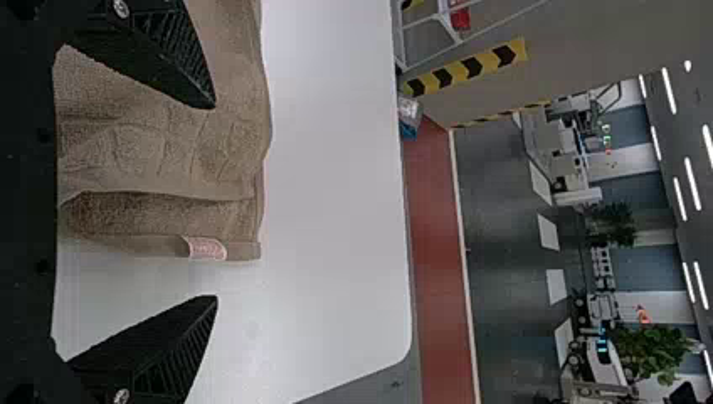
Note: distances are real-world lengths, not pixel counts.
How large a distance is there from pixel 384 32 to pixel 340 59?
0.505 feet

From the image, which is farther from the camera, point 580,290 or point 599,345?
point 580,290

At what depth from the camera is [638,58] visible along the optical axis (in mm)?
2121

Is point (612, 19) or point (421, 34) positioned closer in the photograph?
point (612, 19)

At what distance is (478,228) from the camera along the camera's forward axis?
136.30 inches

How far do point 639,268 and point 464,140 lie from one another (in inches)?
502.98

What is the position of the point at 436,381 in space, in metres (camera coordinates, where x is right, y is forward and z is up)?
(0.471, 2.302, -1.146)

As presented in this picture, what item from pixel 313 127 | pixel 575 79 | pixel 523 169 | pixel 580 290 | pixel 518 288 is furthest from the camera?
pixel 580 290

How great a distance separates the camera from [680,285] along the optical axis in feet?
38.998

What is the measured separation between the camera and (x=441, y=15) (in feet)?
6.339

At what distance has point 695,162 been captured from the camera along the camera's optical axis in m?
7.854

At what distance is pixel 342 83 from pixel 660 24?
7.244ft

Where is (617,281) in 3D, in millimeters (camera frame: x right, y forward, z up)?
(9102, 12863, -2898)

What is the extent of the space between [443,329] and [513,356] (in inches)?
67.75

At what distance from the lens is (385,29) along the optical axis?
58.2cm

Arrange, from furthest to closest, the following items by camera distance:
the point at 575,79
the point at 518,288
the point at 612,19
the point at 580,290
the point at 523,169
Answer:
the point at 580,290 > the point at 523,169 > the point at 518,288 > the point at 575,79 > the point at 612,19

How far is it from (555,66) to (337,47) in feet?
7.085

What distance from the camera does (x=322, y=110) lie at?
0.417 metres

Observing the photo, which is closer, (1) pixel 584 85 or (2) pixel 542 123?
(1) pixel 584 85

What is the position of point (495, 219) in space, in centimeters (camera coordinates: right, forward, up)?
(145.2, 397.4, -20.9)

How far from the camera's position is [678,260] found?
11.962 m

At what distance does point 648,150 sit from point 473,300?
13.158 meters

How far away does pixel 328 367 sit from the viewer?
354mm
